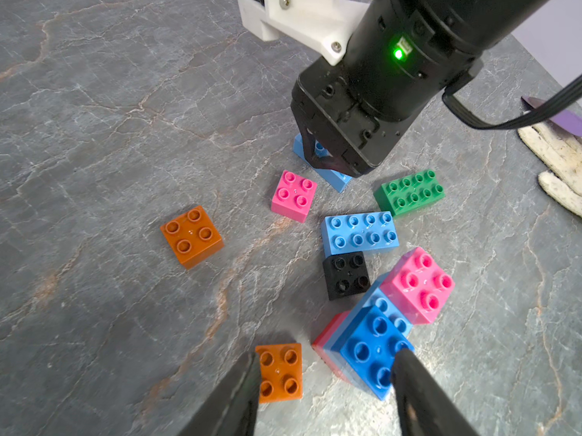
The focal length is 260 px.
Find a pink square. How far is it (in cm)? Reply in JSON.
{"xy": [418, 286], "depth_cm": 15.3}
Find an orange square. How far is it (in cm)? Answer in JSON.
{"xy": [192, 235], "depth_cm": 19.3}
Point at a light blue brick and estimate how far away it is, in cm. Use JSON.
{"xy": [335, 182], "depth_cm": 24.8}
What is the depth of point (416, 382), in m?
0.07
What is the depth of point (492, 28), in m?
0.10
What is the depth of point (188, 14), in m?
0.29
